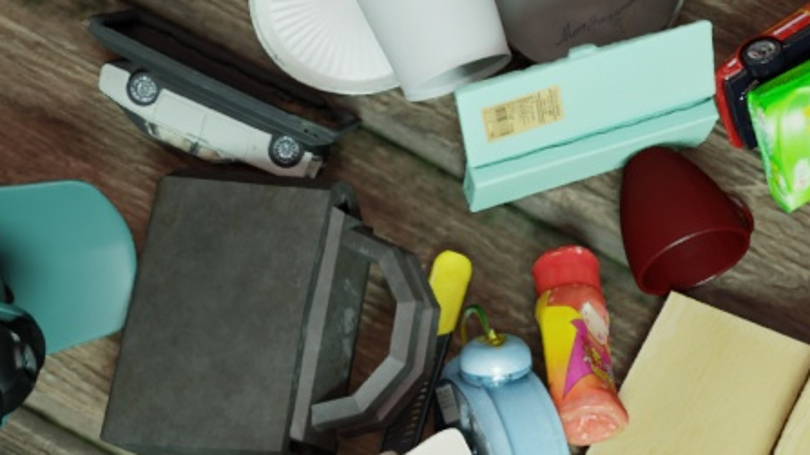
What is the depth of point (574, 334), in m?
1.120
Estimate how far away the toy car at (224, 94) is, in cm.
118.2
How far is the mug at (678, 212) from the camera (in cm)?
119.2
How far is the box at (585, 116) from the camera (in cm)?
117.1
